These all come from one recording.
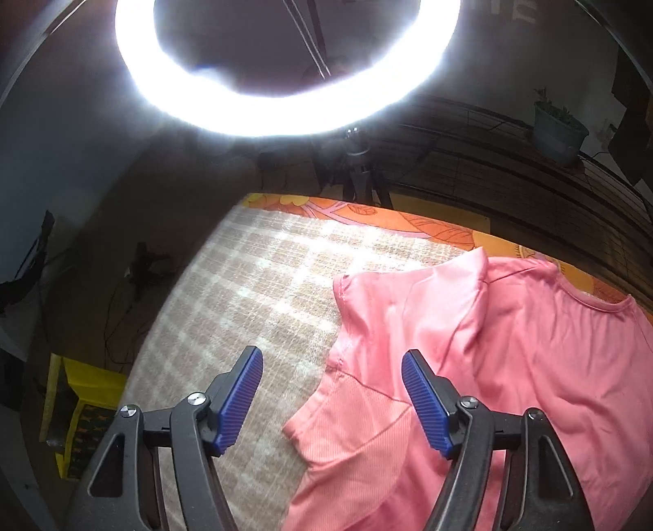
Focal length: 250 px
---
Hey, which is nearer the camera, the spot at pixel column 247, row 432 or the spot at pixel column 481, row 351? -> the spot at pixel column 481, row 351
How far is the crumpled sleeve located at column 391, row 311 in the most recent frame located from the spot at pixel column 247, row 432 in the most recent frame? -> I'd say 6.3 inches.
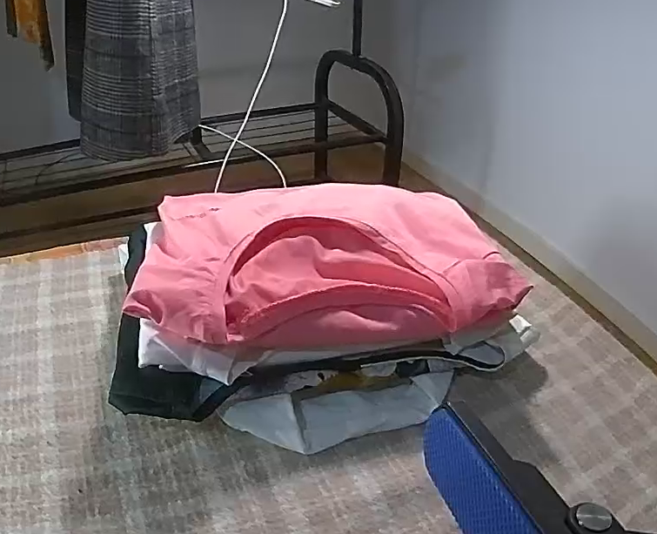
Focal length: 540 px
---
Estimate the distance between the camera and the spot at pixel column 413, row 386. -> Looks like 14.8 inches.
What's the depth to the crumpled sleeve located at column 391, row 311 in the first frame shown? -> It's 7.4 inches away.
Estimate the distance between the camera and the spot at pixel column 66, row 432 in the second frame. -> Looks like 12.4 inches.
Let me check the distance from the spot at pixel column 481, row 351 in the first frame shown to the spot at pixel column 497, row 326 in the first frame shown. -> That's roughly 0.9 inches.
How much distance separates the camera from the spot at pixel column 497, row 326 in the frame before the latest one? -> The camera is 6.3 inches from the spot at pixel column 497, row 326 in the frame before the latest one.
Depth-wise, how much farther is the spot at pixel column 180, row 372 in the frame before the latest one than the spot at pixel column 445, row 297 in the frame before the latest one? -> The spot at pixel column 180, row 372 in the frame before the latest one sits 1.7 inches further back.
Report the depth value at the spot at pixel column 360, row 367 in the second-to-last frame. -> It's 6.9 inches away.
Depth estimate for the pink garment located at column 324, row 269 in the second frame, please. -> The pink garment located at column 324, row 269 in the second frame sits about 14.9 inches away.
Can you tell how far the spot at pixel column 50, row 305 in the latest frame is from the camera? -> Estimated at 16.7 inches.
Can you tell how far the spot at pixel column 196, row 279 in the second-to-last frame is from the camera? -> The spot at pixel column 196, row 279 in the second-to-last frame sits about 11.0 inches away.
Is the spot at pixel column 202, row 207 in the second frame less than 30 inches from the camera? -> Yes
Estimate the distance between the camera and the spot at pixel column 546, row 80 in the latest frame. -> Roughly 41.0 inches.
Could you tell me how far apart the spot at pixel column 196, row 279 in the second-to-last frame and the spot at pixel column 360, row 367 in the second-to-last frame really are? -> 8.8 inches
